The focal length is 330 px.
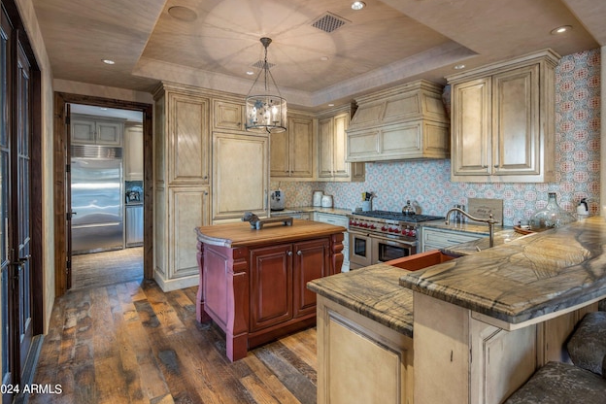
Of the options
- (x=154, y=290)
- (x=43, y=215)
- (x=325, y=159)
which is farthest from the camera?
(x=325, y=159)

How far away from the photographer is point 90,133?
6053 mm

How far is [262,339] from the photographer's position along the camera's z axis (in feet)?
8.73

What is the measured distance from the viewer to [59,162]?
3717mm

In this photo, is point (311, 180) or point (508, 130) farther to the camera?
point (311, 180)

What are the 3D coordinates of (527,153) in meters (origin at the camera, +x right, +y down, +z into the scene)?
(2.03, -0.43, 2.95)

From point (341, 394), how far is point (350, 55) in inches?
125

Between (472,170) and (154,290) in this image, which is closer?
(472,170)

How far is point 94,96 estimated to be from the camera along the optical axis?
153 inches

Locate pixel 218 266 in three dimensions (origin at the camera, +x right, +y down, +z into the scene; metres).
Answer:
(-0.70, 0.53, 2.69)

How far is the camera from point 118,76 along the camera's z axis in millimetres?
3550

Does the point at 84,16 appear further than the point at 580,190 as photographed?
No

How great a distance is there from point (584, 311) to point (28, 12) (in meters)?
3.47

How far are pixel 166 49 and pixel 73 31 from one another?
92 centimetres

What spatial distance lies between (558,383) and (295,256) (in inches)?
76.3

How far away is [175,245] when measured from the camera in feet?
13.0

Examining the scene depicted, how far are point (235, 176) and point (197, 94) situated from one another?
3.63ft

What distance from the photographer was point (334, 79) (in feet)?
13.9

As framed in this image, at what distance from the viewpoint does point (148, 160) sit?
14.1 ft

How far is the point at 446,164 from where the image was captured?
393cm

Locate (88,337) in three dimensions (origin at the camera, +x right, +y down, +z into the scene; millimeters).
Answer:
(-1823, 1153, 2785)

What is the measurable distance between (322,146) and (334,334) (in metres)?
4.23

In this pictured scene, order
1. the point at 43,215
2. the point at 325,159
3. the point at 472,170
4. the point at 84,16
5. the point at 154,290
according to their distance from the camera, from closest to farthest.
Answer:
the point at 84,16 < the point at 43,215 < the point at 472,170 < the point at 154,290 < the point at 325,159
